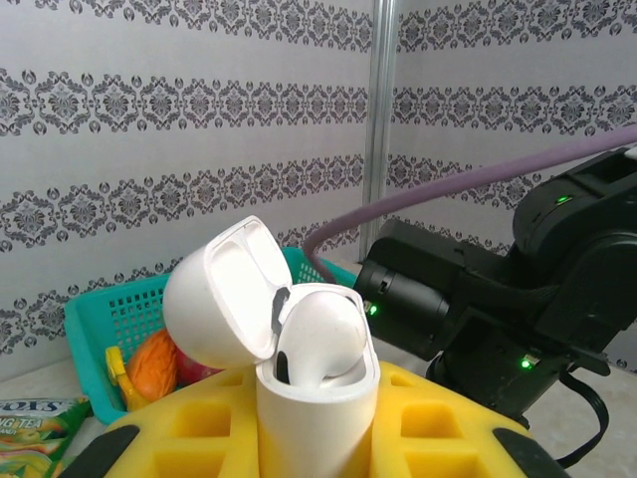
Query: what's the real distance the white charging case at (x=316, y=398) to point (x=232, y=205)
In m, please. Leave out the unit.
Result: 0.629
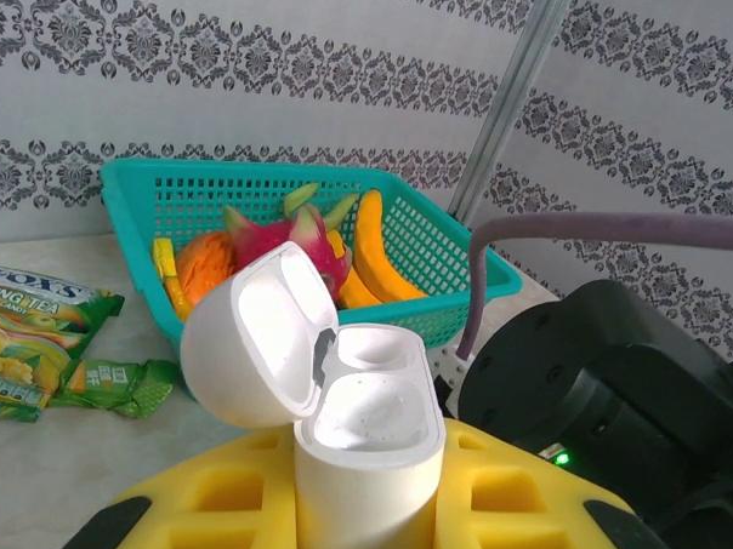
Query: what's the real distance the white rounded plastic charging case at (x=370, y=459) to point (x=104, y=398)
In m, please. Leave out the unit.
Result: 0.344
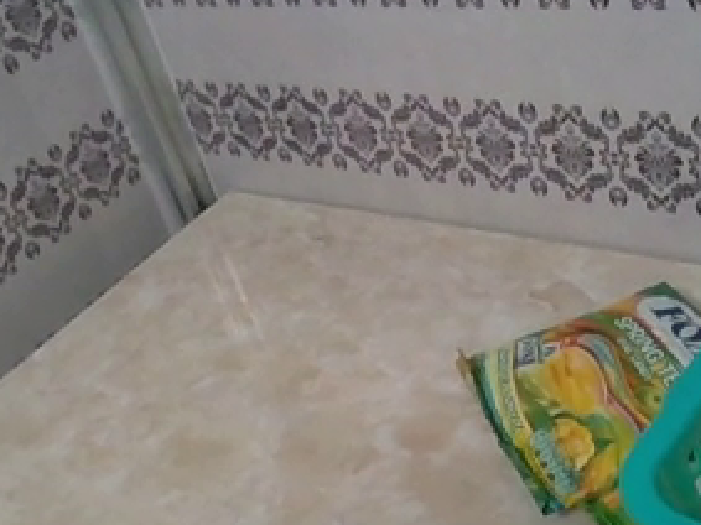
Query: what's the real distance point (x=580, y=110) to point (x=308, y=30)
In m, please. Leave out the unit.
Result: 0.219
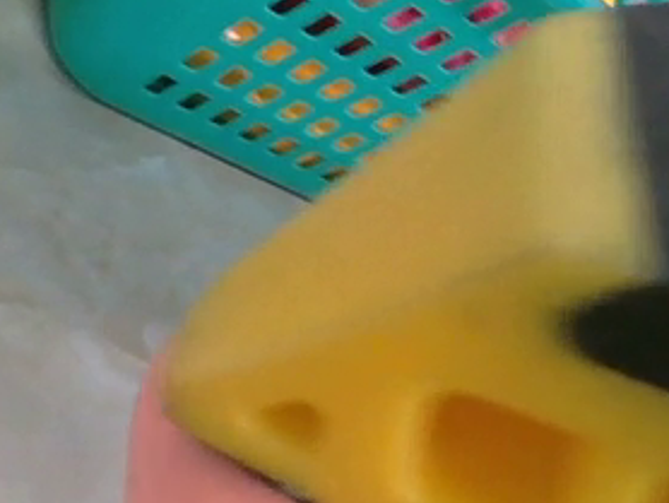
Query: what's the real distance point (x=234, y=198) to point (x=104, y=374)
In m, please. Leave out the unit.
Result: 0.083
